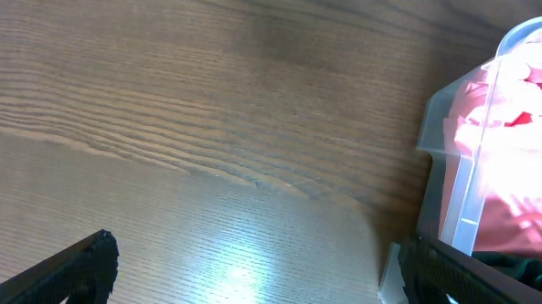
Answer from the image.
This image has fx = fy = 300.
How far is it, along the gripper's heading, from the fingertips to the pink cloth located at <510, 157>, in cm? 11.6 centimetres.
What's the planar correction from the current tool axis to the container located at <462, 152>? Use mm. The sideways and vertical offset from the gripper's axis to the container located at <462, 152> is 141 millimetres to the right and 21 millimetres down.
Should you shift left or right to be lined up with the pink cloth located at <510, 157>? Right for the pink cloth located at <510, 157>.
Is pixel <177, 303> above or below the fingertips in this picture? In the picture, pixel <177, 303> is below the fingertips.
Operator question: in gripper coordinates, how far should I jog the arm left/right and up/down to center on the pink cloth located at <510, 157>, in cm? Move the gripper 18.9 centimetres to the right and 3.3 centimetres down.
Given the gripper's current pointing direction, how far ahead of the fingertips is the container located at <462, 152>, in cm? About 10.2 centimetres, forward only.
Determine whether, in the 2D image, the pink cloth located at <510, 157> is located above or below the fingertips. In the 2D image, the pink cloth located at <510, 157> is above the fingertips.
